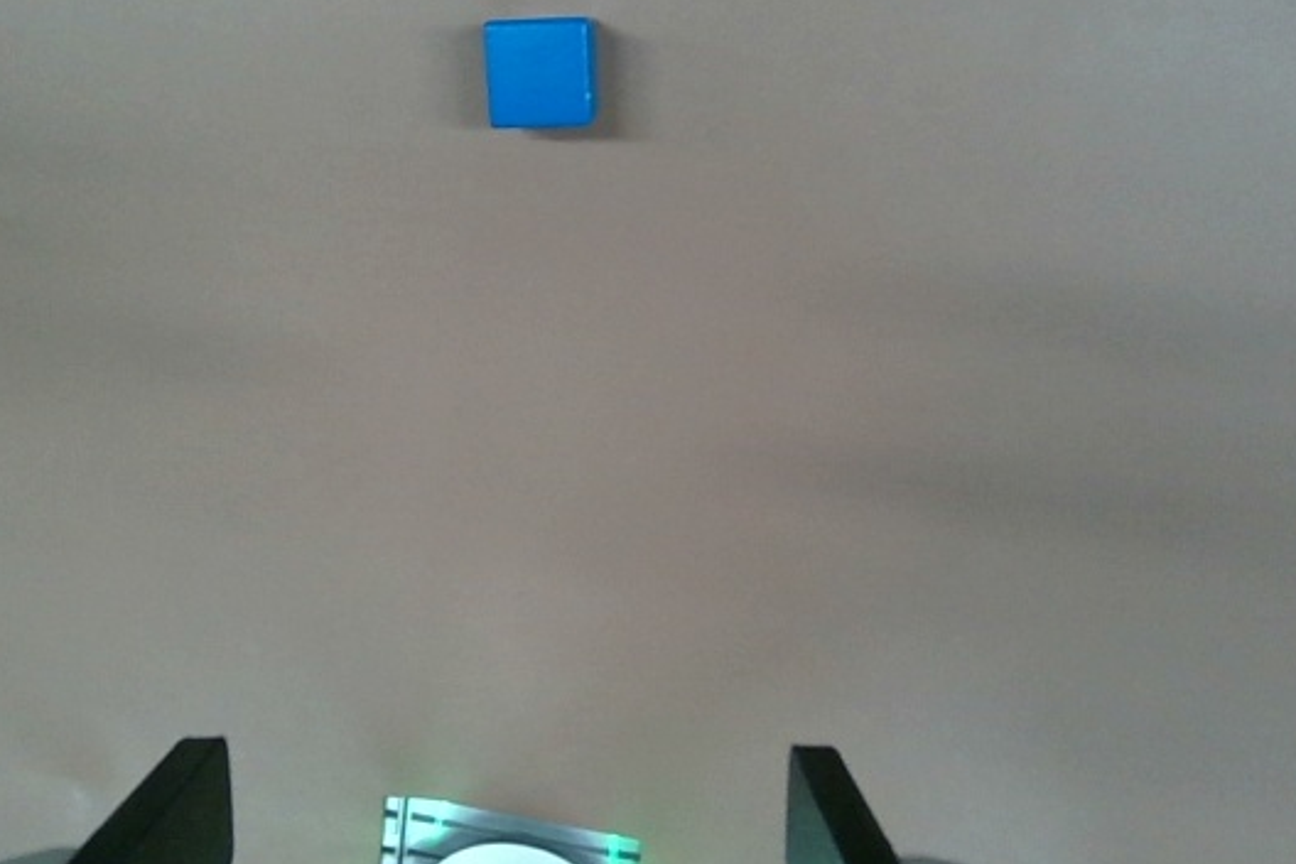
[request] Point to a blue block. Answer "N/A" if you can't see it.
[reply] (541, 77)
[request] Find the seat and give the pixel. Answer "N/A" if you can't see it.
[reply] N/A
